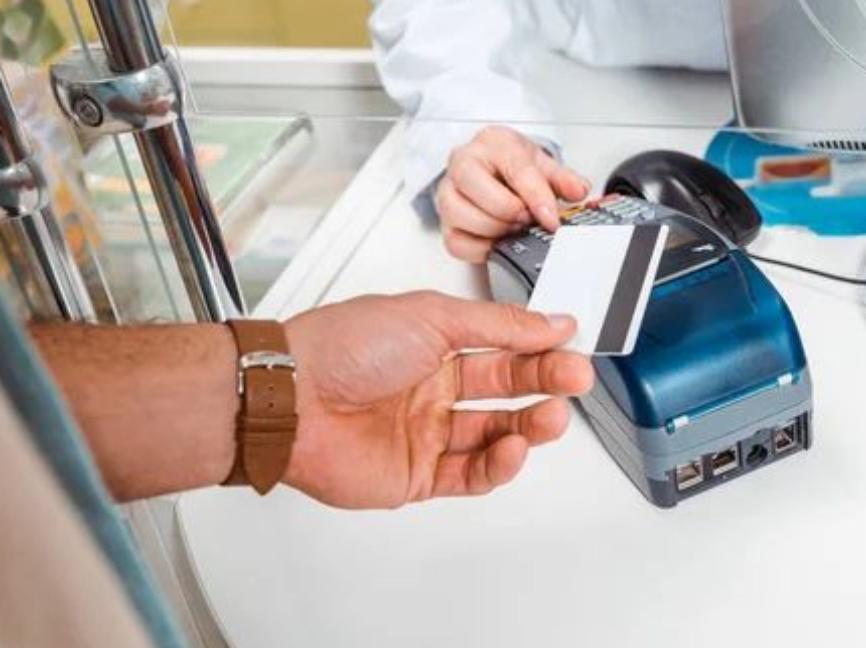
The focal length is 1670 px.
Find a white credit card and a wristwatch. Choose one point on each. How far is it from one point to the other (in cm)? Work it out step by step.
White credit card: pixel (601, 282), depth ≈ 70.4 cm
Wristwatch: pixel (262, 405), depth ≈ 65.5 cm
Difference across the image ≈ 14.5 cm
Depth difference = 70.4 - 65.5 = 4.9 cm
Straight-line distance = √(difference across the image² + depth difference²) = √(14.5² + 4.9²) = 15.3 cm
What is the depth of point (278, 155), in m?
0.965
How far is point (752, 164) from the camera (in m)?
0.865
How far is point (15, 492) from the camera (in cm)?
37.2
